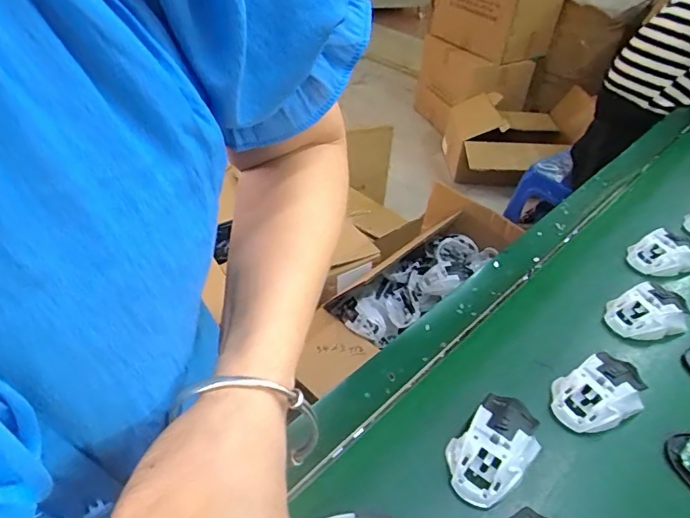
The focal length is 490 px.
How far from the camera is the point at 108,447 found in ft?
0.625

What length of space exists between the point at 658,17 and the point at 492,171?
1013mm

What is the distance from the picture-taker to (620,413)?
1.580ft

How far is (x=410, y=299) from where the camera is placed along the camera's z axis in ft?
3.374

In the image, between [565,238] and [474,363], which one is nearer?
[474,363]

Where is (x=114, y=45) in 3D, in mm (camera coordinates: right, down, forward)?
(-64, -60, 136)

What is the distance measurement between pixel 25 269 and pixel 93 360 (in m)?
0.041

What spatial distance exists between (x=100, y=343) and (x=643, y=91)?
131.4 centimetres

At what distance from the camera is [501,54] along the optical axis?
6.544 feet

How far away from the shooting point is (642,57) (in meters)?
1.106

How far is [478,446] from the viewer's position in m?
0.446

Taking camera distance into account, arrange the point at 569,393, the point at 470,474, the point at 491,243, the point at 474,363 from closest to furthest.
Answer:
the point at 470,474
the point at 569,393
the point at 474,363
the point at 491,243

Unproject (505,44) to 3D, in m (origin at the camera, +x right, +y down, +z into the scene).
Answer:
(0.655, -0.874, 1.988)

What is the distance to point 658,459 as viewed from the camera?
0.473m

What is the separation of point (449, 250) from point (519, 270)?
1.377 ft

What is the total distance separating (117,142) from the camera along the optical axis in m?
0.144

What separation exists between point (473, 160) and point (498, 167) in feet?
0.353

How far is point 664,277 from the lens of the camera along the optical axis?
66.6cm

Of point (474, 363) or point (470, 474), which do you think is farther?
point (474, 363)

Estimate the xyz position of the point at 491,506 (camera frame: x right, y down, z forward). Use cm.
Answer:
(12.8, 21.6, 42.6)

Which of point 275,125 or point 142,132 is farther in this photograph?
point 275,125

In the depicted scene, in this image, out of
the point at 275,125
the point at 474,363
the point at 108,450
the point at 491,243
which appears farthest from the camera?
the point at 491,243
